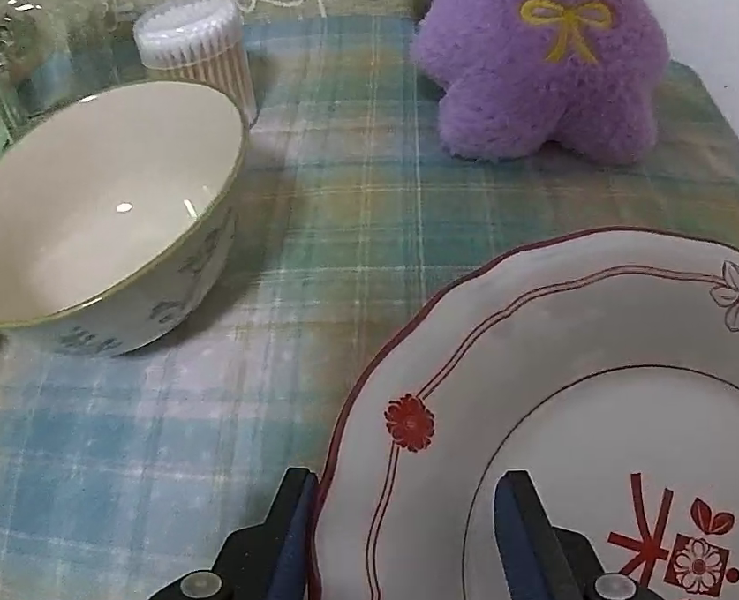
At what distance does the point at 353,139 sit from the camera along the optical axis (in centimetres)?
27.9

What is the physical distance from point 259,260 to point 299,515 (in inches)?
5.81

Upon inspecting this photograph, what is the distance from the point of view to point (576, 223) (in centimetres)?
23.5

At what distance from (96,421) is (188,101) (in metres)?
0.13

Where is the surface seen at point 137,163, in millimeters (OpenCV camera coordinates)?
(-98, -59, 210)

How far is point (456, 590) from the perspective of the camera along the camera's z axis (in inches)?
4.43

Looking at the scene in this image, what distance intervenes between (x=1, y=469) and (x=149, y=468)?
0.07 meters

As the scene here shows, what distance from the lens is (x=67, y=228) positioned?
207mm

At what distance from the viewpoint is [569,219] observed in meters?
0.24

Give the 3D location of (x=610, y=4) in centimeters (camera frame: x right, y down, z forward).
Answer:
(11.1, -14.3, 21.2)

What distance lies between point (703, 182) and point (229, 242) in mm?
244

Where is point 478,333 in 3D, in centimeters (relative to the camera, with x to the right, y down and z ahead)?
(2.7, 0.8, 13.2)

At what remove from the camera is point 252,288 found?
22.3 centimetres

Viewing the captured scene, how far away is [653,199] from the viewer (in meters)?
0.24

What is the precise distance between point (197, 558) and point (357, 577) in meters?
0.09

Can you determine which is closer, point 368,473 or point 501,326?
point 368,473

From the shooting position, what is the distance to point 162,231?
0.21 m

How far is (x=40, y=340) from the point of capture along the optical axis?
14.6 cm

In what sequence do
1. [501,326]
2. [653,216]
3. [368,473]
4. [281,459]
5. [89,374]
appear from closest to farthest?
[368,473]
[501,326]
[281,459]
[89,374]
[653,216]

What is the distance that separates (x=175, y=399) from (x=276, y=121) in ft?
0.56

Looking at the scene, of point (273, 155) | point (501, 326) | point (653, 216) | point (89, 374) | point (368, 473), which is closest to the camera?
point (368, 473)

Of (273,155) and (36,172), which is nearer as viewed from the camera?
(36,172)

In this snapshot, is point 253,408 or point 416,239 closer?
point 253,408
